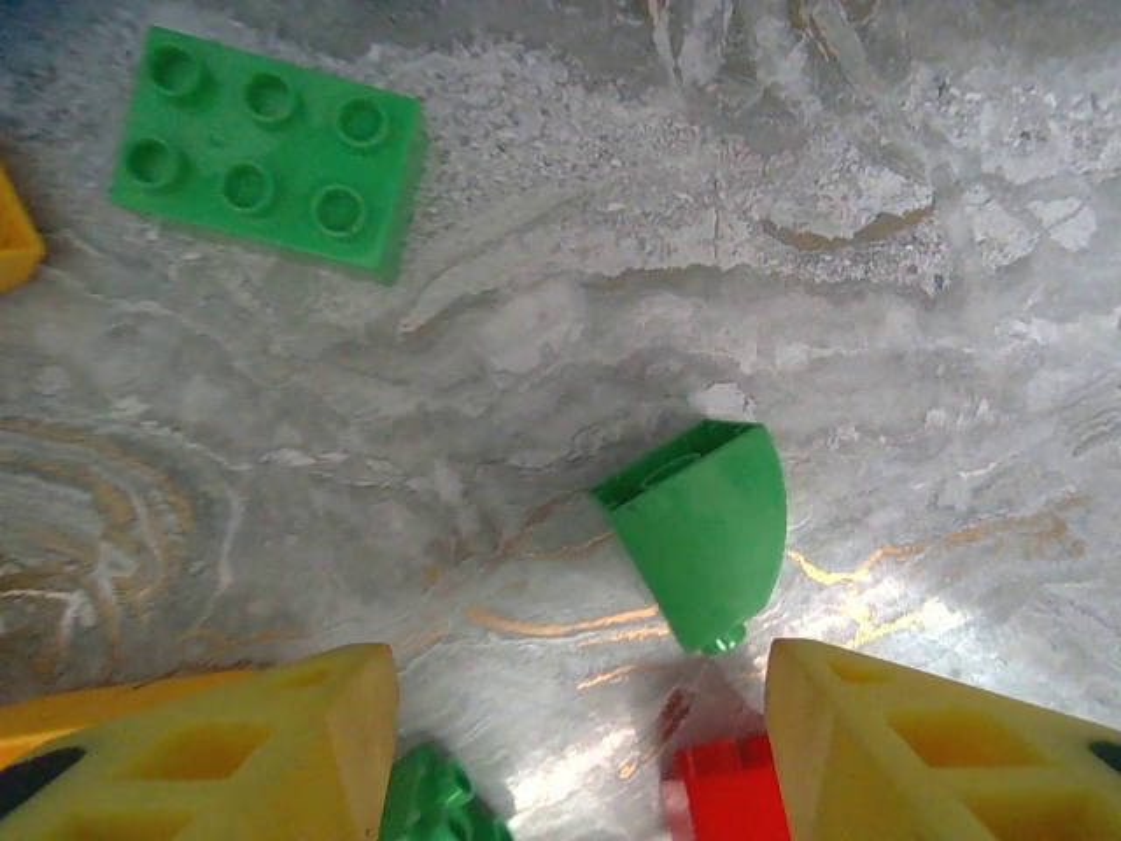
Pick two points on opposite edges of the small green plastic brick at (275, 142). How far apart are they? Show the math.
Real size ~ 3.1 cm
Edges: (248, 237), (298, 67)
Size in the image = sqrt((298 - 248)**2 + (237 - 67)**2) = 177 px
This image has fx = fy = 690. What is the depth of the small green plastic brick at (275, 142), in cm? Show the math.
Depth = focal length * real size / size in the image = 690 * 3.1 / 177 = 12.1 cm
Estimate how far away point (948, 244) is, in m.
0.153
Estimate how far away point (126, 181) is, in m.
0.118
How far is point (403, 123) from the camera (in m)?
0.122
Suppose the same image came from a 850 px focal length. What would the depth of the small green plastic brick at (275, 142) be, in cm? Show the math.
Depth = focal length * real size / size in the image = 850 * 3.1 / 177 = 14.9 cm
